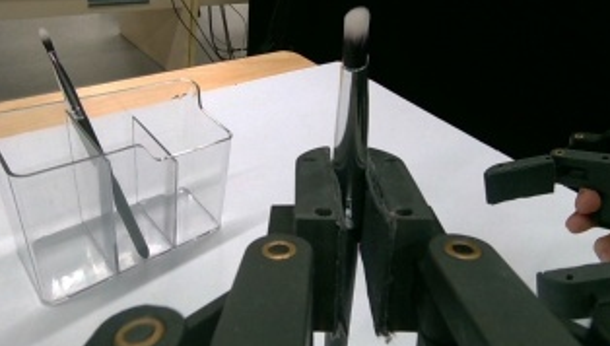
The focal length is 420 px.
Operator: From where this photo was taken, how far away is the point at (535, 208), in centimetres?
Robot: 43.4
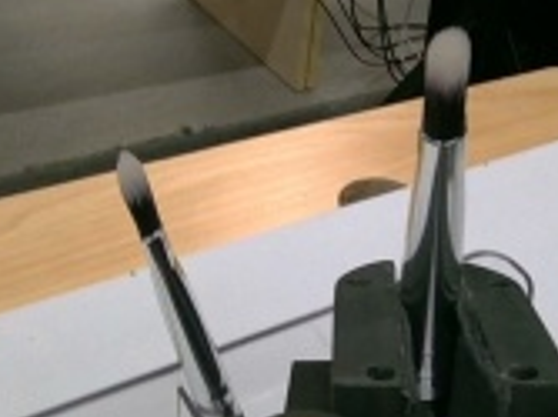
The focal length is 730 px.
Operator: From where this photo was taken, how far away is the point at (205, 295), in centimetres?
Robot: 29.6
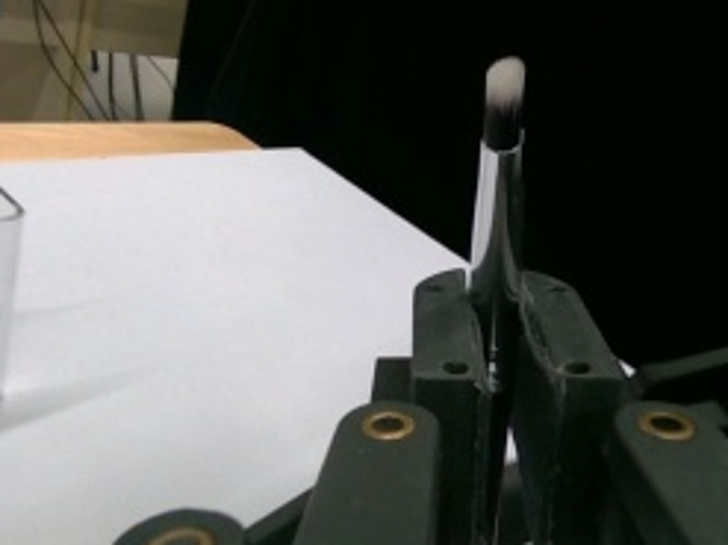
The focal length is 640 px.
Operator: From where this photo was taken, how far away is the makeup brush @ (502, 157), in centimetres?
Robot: 8.4
